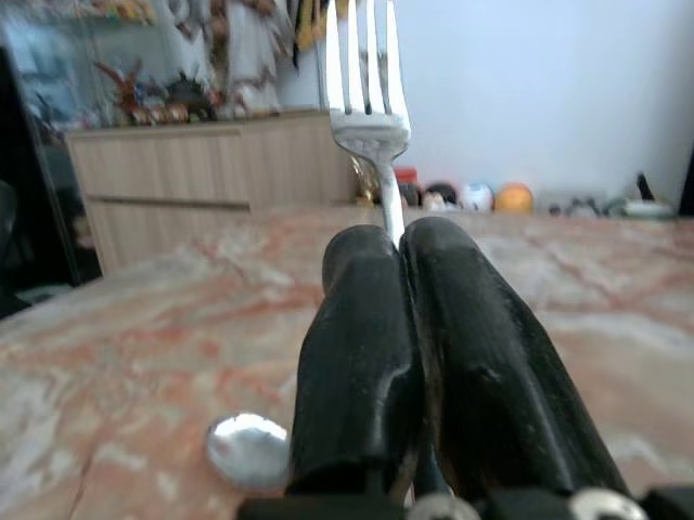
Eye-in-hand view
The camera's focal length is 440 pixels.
Seen from the camera, the point at (663,197) lies at a depth of 108 cm.
From where the picture was taken, the point at (48,406) is about 31 cm away.
The nearer to the camera, of the point at (626,311) and the point at (175,144), is the point at (626,311).
Depth-wise, of the point at (406,121) and the point at (136,485), the nearer is the point at (406,121).
